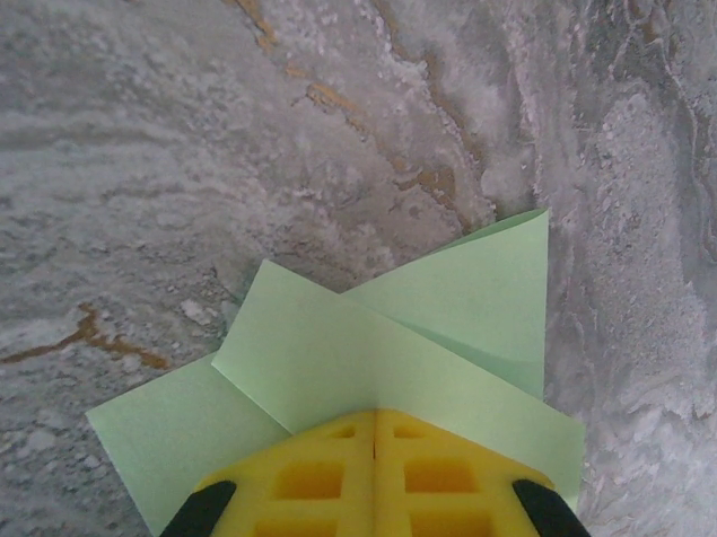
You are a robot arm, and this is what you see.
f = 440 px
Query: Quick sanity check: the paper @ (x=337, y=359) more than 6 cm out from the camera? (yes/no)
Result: yes
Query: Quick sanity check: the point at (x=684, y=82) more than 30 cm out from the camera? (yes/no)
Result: no
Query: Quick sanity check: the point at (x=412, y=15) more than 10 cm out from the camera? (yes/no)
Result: no
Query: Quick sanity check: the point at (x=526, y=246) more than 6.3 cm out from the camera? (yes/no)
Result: yes
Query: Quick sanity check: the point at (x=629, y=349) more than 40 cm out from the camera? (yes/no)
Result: no
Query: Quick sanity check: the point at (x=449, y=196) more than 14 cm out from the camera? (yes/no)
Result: no
